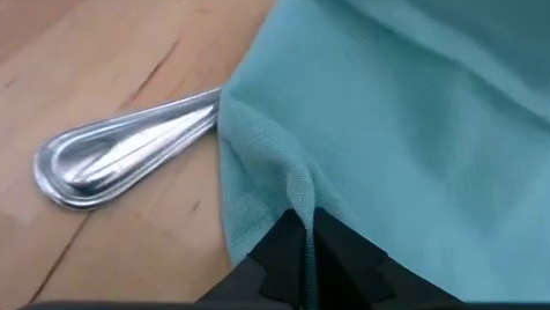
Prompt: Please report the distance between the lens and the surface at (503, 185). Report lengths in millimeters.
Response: 134 millimeters, roughly.

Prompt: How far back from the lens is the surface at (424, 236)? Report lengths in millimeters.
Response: Close to 124 millimeters.

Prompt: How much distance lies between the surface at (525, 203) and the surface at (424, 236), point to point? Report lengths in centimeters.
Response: ~4.4 centimeters

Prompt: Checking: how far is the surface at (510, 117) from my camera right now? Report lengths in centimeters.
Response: Around 13.9 centimeters.

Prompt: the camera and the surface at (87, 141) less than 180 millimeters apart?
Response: yep

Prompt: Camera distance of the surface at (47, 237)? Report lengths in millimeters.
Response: 90 millimeters or so.

